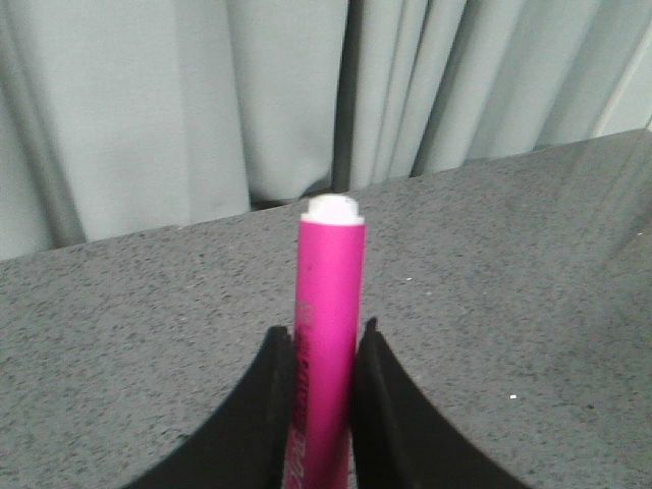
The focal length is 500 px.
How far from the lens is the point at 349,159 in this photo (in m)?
0.490

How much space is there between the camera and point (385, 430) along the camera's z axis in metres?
0.074

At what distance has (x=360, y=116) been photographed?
1.460ft

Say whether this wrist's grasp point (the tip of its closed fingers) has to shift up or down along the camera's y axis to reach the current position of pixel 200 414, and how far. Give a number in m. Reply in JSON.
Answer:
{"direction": "down", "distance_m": 0.068}

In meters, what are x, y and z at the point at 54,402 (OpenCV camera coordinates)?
(-0.139, 0.091, 0.260)

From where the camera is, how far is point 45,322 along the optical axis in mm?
295

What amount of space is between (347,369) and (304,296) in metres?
0.017

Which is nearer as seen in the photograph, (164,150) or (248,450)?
(248,450)

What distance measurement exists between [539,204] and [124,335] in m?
0.398

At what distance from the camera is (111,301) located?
31.5cm

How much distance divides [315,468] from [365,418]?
2.0cm

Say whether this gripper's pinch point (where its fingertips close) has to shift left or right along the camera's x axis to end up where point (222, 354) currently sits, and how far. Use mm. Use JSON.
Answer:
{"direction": "left", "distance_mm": 61}

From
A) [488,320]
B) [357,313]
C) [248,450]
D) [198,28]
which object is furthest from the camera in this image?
[488,320]

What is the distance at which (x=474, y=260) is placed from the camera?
412mm

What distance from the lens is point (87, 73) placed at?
28.6cm

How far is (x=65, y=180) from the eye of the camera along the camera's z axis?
1.092 ft

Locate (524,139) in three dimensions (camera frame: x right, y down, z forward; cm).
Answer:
(23.1, -10.0, 59.1)

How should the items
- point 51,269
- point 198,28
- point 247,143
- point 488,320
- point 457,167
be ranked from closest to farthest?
point 198,28
point 51,269
point 488,320
point 247,143
point 457,167

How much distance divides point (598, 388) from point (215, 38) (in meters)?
0.330

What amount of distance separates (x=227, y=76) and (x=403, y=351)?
0.698 feet

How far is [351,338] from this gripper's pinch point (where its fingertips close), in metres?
0.017

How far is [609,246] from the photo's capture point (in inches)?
18.29

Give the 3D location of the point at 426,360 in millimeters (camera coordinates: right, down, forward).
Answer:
(64, 87, 324)

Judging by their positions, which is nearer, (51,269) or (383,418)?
(383,418)

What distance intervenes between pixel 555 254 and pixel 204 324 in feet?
1.001

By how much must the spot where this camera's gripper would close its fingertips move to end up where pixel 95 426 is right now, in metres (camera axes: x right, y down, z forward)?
(-0.115, 0.068, 0.138)
